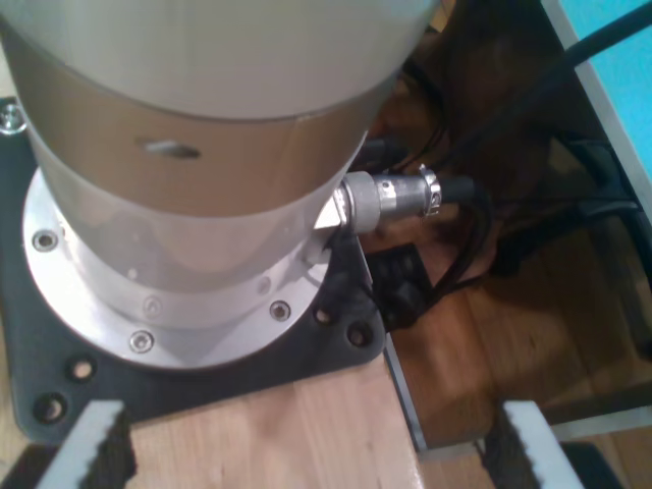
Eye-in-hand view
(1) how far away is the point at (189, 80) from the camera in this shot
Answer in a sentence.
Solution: The camera is separated from the point at (189, 80) by 3.3 inches.
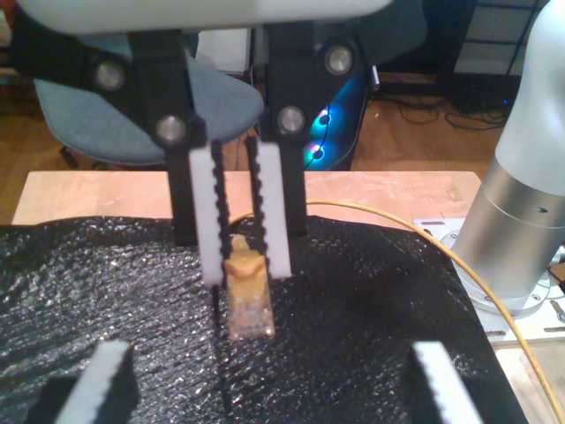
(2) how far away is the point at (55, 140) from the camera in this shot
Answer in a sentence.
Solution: The camera is separated from the point at (55, 140) by 77.7 inches.
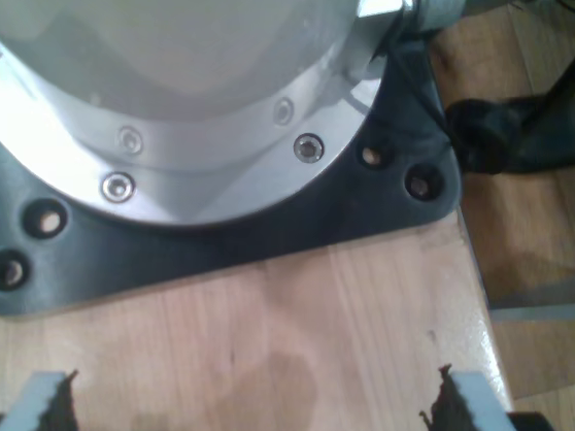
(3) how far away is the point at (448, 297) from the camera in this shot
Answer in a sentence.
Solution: The camera is separated from the point at (448, 297) by 7.7 inches.
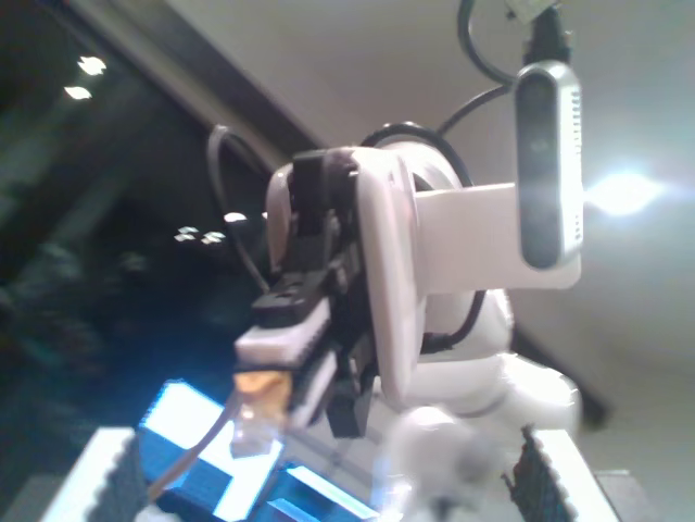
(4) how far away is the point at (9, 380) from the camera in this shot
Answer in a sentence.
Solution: The camera is separated from the point at (9, 380) by 98.5 inches.
